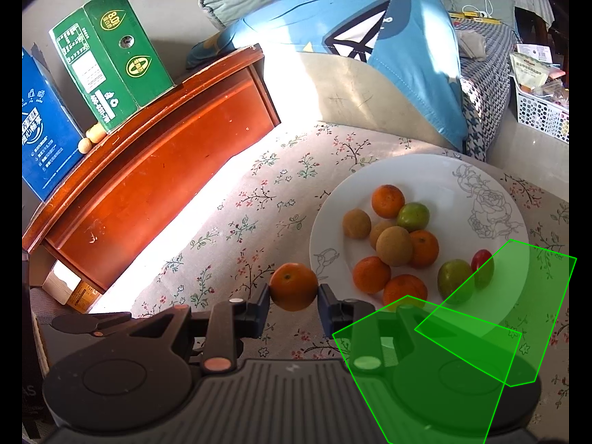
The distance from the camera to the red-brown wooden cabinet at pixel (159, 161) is 13.3 in.
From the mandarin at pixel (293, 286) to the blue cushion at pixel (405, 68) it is 10.1 in.
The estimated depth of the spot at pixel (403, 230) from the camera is 6.8 in.
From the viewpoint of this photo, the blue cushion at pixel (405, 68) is 8.6 in away.
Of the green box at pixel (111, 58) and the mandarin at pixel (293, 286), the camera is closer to the mandarin.
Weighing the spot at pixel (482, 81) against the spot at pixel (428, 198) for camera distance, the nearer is the spot at pixel (428, 198).
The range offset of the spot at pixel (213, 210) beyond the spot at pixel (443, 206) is 5.5 in.
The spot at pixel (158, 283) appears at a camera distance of 11.7 in.
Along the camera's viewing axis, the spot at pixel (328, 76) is 12.1 in out.
